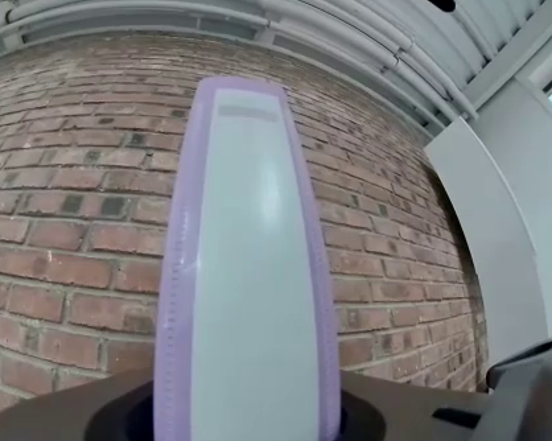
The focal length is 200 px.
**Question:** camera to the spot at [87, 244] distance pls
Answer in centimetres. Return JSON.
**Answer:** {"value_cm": 23}

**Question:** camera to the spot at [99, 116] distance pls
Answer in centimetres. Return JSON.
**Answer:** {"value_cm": 36}

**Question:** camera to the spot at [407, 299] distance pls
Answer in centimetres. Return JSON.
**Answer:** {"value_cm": 45}

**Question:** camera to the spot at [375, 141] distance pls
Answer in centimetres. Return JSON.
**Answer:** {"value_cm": 84}

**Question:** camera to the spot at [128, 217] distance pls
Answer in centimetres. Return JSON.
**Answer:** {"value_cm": 28}

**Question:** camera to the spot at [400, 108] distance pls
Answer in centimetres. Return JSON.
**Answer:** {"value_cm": 150}

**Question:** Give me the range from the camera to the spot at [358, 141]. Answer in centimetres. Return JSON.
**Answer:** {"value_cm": 75}

